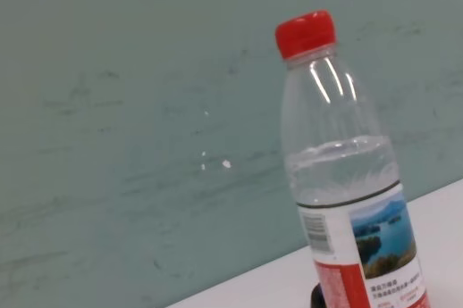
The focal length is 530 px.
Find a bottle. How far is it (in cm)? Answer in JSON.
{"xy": [342, 171], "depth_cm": 28.8}
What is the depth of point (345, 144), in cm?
28.8
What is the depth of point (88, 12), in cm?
50.2
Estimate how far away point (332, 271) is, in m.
0.311
